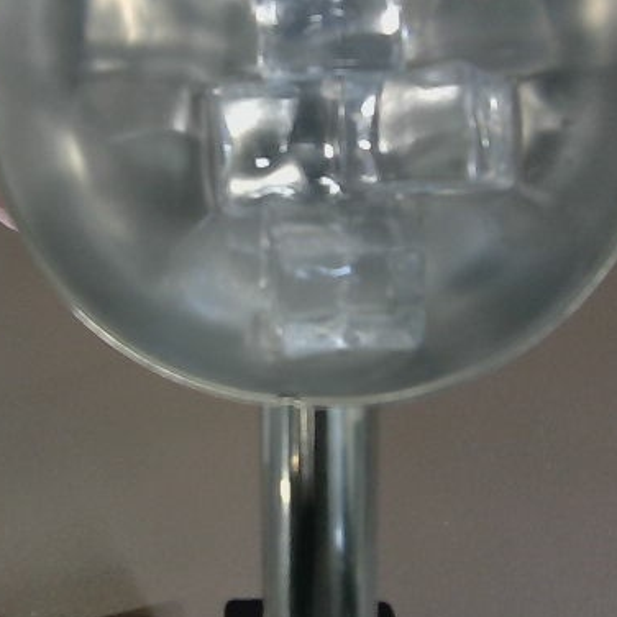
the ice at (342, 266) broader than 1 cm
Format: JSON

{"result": true}

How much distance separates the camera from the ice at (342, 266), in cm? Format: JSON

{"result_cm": 10.5}

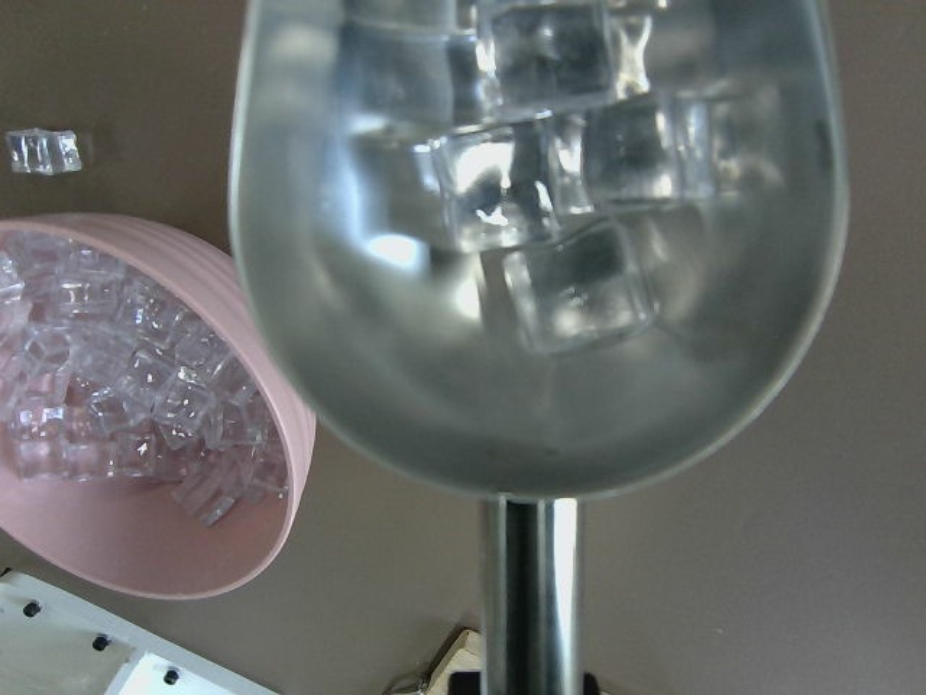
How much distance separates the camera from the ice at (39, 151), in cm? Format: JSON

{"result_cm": 33.9}

